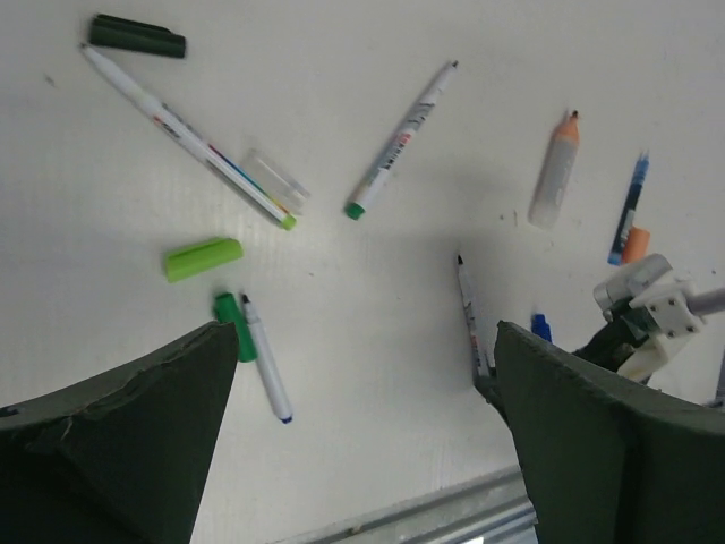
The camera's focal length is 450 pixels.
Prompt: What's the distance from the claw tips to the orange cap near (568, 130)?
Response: The gap from the gripper tips to the orange cap near (568, 130) is around 31.4 centimetres.

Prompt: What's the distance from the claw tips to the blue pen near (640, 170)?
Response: The gap from the gripper tips to the blue pen near (640, 170) is around 43.4 centimetres.

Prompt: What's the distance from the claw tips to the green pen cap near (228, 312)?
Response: The gap from the gripper tips to the green pen cap near (228, 312) is around 12.5 centimetres.

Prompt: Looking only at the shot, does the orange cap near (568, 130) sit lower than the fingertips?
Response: No.

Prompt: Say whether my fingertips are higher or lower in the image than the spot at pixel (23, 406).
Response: In the image, the fingertips appear higher than the spot at pixel (23, 406).

